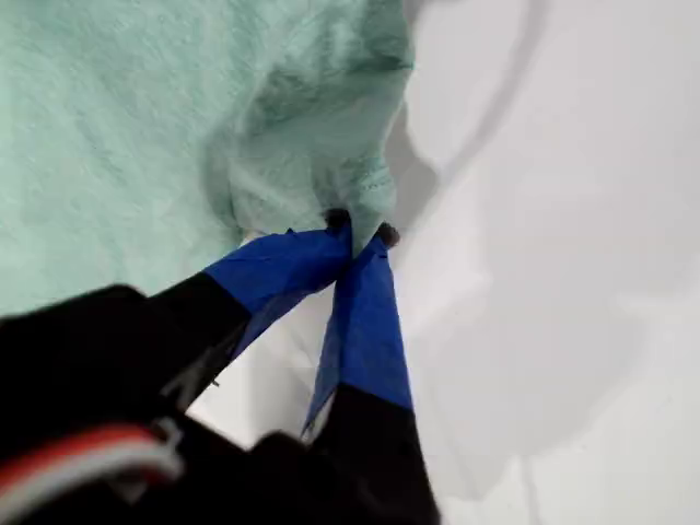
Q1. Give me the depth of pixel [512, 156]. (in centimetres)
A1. 20.8

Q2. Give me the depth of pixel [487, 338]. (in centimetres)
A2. 24.4

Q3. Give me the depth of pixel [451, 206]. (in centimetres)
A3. 22.2

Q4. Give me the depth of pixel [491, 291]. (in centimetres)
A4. 23.4

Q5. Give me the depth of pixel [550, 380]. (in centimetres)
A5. 24.5

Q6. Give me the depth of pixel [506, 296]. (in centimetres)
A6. 23.3

